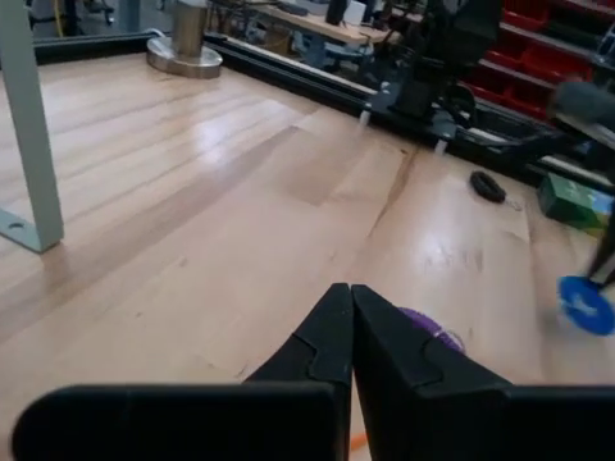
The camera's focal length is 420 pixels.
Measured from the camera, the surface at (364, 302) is 9.1 cm away.
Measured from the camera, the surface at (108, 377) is 17.8 cm away.
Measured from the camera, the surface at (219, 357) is 20.0 cm away.
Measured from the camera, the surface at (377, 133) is 53.5 cm away.
